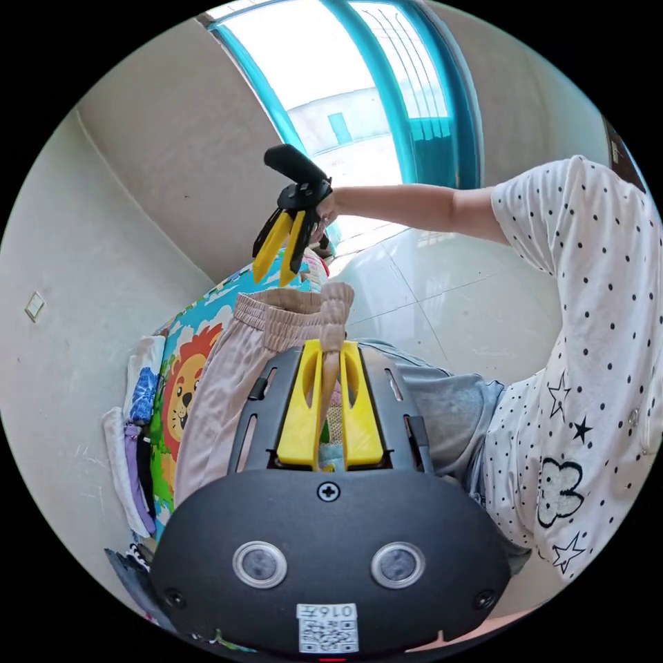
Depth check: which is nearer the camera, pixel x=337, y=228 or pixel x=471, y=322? pixel x=471, y=322
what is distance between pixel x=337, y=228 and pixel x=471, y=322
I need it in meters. 1.349
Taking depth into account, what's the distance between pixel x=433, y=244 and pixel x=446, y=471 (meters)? 1.489
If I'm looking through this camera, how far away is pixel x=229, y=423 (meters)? 0.364
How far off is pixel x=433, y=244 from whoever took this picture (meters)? 1.292
